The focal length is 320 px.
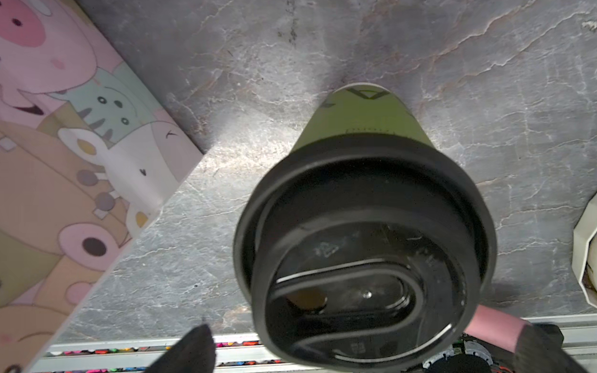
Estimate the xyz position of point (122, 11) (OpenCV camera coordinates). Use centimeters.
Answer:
(-9.2, -8.9, 19.1)

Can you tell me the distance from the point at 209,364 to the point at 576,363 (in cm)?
10.0

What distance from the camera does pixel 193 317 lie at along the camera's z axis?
322 millimetres

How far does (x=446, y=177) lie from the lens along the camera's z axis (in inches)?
3.36

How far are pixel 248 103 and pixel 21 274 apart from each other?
122 millimetres

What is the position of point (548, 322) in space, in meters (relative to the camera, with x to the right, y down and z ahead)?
(0.230, 0.119, 0.264)

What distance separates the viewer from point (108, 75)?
7.51 inches

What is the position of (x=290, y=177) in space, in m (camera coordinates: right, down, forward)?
(-0.001, -0.003, 0.094)

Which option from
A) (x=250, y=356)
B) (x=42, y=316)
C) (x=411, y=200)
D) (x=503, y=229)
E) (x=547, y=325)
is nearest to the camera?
(x=411, y=200)

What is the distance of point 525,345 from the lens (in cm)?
8.0

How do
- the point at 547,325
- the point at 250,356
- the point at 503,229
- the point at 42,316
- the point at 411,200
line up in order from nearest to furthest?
the point at 411,200, the point at 42,316, the point at 503,229, the point at 547,325, the point at 250,356

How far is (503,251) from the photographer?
230mm

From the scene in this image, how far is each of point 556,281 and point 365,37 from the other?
0.802 ft

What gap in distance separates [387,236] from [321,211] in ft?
0.066

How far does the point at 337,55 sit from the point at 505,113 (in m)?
0.109

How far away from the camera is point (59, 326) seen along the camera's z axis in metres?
0.131

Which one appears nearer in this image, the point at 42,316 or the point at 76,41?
the point at 42,316

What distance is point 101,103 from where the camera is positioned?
182mm

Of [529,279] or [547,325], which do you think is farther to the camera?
[547,325]

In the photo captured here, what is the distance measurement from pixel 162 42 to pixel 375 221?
171mm

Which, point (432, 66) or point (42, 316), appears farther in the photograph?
point (432, 66)

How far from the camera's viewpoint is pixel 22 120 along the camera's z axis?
152 mm

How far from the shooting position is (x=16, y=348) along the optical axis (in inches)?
4.71
